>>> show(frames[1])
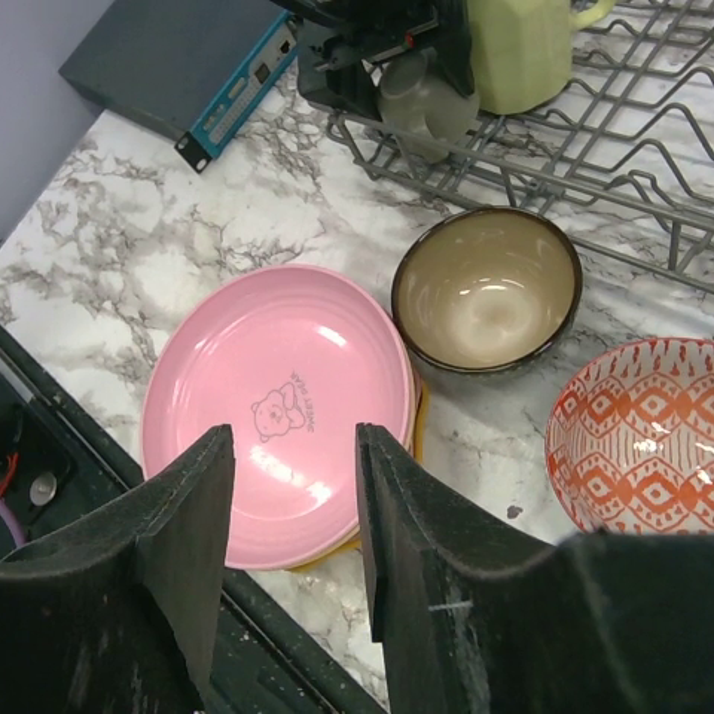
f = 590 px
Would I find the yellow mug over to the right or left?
right
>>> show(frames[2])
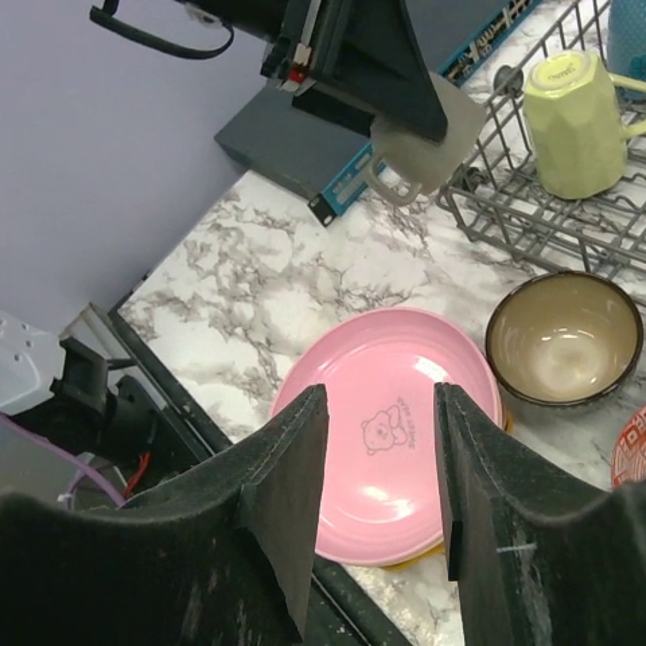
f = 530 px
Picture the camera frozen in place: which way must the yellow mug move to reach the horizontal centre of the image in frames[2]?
left
